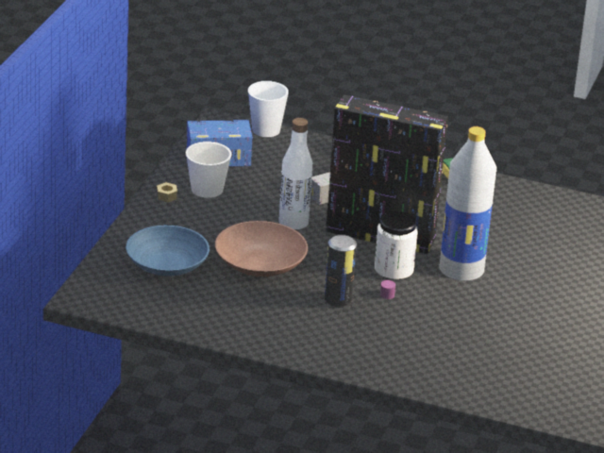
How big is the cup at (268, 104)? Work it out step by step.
Real size ≈ 11.9 cm
Edge pixels: (268, 81), (268, 136)
Apparent size = 136 − 81 = 55 px
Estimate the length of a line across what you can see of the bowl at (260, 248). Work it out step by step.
Real size ≈ 17.7 cm
Edge pixels: (216, 248), (307, 248)
Apparent size = 307 − 216 = 91 px
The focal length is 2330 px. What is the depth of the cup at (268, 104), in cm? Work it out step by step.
Depth = focal length × real size ÷ apparent size = 2330 × 11.9 ÷ 55 = 504.1 cm
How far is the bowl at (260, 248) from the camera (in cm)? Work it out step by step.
Depth = focal length × real size ÷ apparent size = 2330 × 17.7 ÷ 91 = 453.2 cm
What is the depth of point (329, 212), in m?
4.64
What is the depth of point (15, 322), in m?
4.80
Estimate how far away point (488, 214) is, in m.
4.49
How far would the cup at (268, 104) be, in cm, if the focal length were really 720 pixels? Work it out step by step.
Depth = focal length × real size ÷ apparent size = 720 × 11.9 ÷ 55 = 155.8 cm
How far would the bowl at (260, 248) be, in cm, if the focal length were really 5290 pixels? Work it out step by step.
Depth = focal length × real size ÷ apparent size = 5290 × 17.7 ÷ 91 = 1028.9 cm
